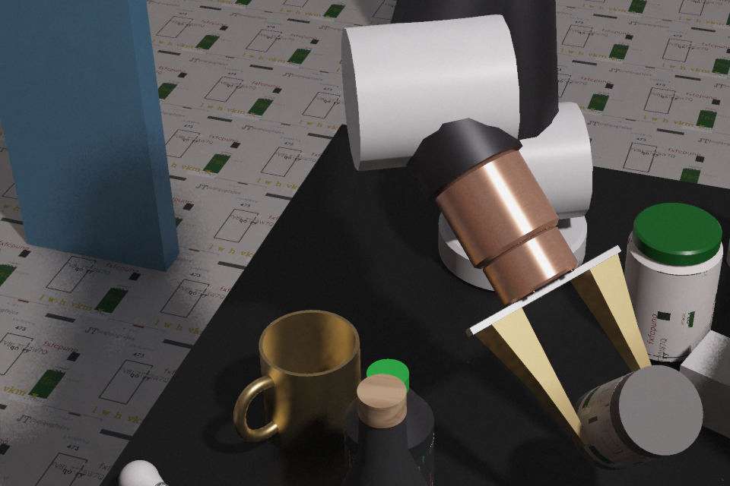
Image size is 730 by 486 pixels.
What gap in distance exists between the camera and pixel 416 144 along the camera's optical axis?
99.6cm

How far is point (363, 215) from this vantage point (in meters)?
1.381

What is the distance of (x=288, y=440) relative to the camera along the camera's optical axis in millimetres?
1113

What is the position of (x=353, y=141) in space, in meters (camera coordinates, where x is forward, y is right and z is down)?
(1.033, -0.008, -0.075)

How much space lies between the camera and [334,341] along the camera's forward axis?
113.7cm

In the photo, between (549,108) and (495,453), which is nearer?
(495,453)

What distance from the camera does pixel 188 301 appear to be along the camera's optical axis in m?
2.553

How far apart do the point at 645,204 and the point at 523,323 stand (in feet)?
1.463

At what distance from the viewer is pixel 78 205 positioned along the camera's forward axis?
8.506ft

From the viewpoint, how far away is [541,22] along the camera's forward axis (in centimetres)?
120.0

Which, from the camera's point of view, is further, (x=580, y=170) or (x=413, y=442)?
(x=580, y=170)

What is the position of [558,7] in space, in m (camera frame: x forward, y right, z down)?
(3.430, 0.477, -0.580)

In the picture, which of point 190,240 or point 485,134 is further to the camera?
point 190,240

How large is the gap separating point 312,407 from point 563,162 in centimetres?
32.5

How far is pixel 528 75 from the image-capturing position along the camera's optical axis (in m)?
1.207

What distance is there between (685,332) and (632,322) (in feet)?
0.593

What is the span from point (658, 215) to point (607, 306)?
18.7 cm
